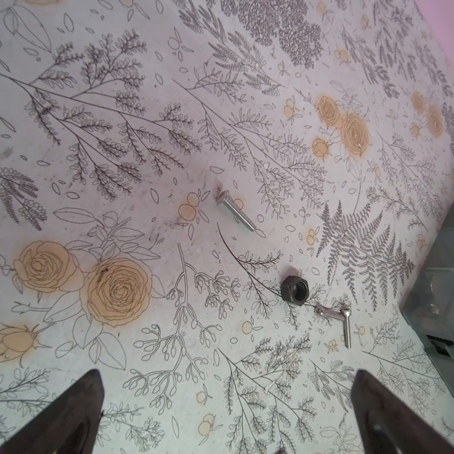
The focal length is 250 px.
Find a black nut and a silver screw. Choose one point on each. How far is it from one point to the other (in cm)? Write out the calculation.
Black nut: at (293, 287), depth: about 20.3 cm
Silver screw: at (223, 199), depth: about 18.5 cm
Gap in the image plane: about 8.4 cm
Depth gap = 20.3 - 18.5 = 1.8 cm
Straight-line distance = sqrt(gap in the image plane^2 + depth gap^2) = sqrt(8.4^2 + 1.8^2) = 8.6 cm
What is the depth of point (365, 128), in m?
0.274
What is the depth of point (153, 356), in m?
0.164
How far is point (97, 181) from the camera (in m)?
0.156
